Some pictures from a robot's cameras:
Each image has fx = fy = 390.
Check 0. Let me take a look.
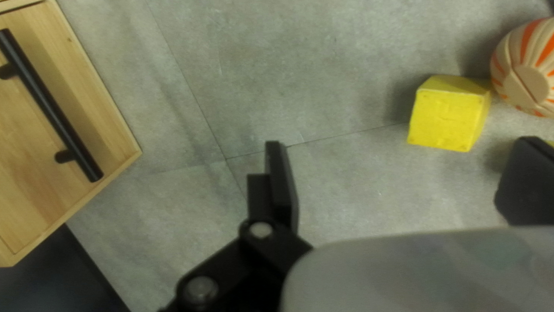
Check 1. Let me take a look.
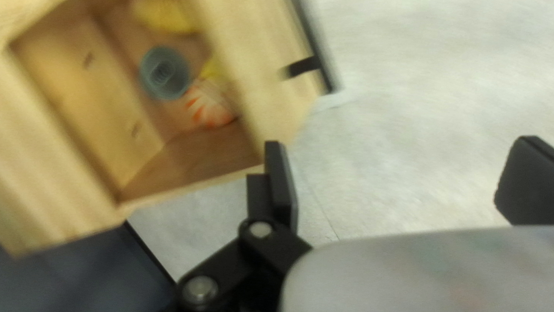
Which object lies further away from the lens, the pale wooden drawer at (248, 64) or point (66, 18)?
Point (66, 18).
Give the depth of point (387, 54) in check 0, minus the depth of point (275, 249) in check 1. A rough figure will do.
7 in.
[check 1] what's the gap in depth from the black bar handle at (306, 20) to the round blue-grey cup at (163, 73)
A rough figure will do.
Approx. 4 in.
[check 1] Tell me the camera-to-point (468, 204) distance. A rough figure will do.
Approx. 16 in.
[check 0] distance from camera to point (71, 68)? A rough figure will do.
Approx. 13 in.
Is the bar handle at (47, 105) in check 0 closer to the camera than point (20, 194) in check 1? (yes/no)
Yes.
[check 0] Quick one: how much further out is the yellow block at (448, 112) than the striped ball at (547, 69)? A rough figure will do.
Approx. 2 in.
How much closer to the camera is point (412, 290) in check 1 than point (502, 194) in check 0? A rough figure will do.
3 in.
